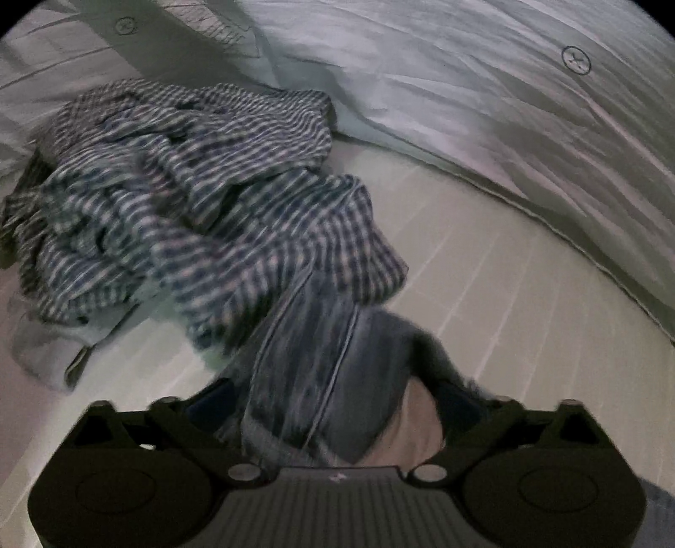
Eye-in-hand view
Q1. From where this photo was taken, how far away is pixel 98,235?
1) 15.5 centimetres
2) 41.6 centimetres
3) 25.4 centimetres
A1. 1

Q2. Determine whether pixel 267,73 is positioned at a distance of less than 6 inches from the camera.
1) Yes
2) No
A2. 2

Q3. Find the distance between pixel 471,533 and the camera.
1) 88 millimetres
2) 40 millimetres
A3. 2

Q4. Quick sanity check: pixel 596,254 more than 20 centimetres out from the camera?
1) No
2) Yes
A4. 2

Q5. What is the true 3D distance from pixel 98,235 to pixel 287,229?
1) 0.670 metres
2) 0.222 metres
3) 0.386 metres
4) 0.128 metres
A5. 4

